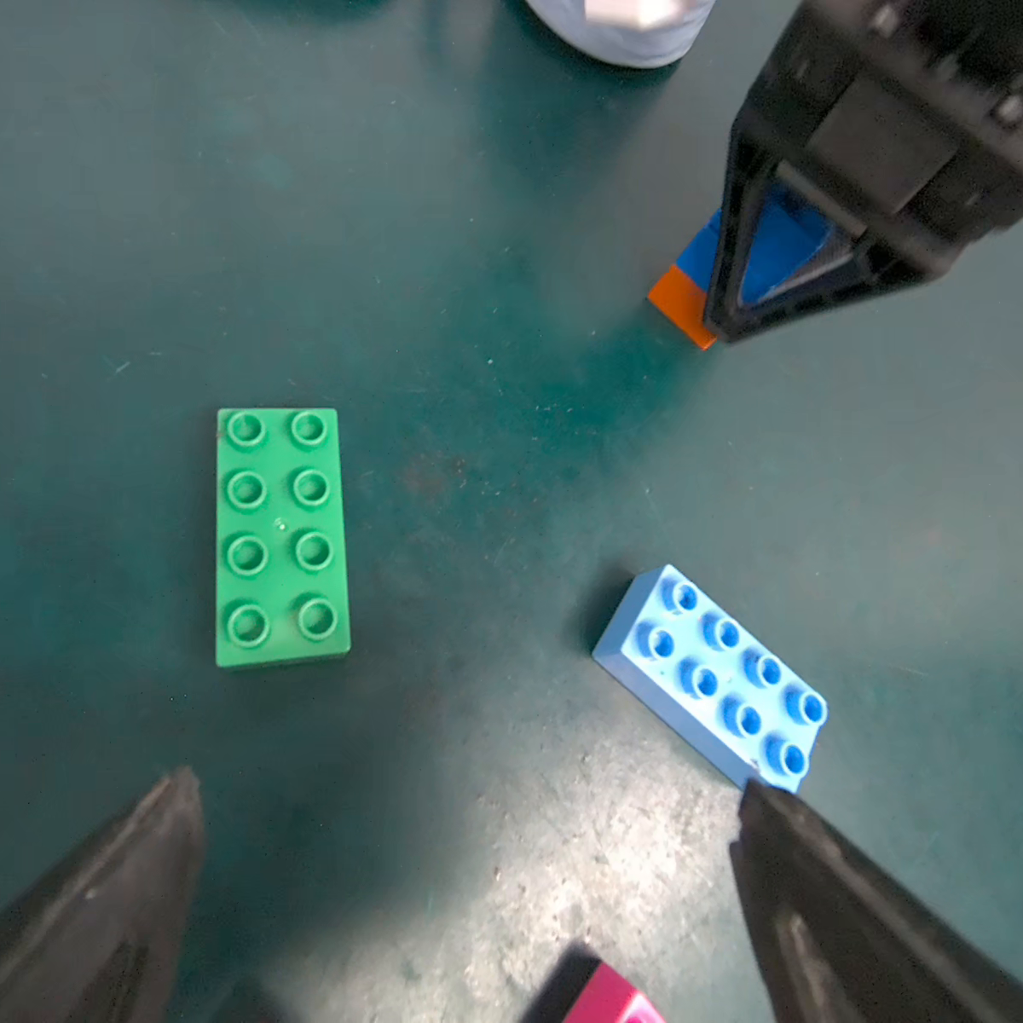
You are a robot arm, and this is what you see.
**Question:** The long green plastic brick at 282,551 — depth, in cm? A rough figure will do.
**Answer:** The long green plastic brick at 282,551 sits about 15 centimetres away.

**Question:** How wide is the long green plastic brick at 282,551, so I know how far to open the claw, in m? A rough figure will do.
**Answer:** Approximately 0.03 metres.

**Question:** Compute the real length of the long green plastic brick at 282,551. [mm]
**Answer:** My estimate is 62 millimetres.

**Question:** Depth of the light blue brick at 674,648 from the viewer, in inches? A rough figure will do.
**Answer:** Its depth is about 6 inches.

